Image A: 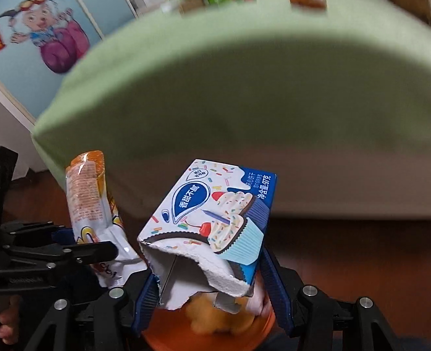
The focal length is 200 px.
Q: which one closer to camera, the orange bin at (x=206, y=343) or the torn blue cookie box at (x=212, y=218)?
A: torn blue cookie box
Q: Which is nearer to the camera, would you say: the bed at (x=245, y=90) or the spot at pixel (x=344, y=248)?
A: bed at (x=245, y=90)
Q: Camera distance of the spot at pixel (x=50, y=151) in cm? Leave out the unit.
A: 32.6
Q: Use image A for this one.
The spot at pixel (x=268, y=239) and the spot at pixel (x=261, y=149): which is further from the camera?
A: spot at pixel (x=268, y=239)
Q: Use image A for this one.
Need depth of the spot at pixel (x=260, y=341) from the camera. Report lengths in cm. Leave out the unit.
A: 20.5
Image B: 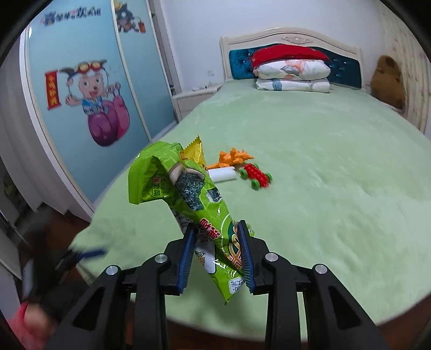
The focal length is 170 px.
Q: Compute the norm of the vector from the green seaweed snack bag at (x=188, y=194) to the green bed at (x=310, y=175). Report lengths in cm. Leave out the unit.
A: 30.3
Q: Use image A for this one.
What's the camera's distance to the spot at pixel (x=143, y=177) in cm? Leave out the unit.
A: 41.8
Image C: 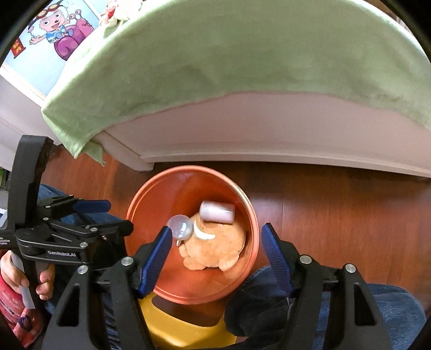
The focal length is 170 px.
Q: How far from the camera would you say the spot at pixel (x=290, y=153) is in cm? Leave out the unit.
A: 41.0
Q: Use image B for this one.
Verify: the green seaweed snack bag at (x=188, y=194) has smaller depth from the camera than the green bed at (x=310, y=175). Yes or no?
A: Yes.
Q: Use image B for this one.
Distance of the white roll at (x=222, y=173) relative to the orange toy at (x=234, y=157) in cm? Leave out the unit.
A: 4.6
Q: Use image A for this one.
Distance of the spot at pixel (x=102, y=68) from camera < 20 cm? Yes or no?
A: No.
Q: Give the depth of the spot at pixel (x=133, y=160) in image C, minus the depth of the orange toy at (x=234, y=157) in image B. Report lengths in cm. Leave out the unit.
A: 16.7
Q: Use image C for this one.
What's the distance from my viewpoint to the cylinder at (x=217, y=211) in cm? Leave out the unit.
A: 37.9
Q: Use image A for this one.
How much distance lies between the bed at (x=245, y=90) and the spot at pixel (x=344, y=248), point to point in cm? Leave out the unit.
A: 51.3
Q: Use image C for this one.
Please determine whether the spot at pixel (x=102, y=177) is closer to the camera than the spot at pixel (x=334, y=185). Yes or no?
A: No.
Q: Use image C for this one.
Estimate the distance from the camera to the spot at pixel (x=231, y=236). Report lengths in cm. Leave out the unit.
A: 37.5
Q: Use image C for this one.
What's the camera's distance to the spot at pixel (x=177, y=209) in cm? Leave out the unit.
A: 40.9
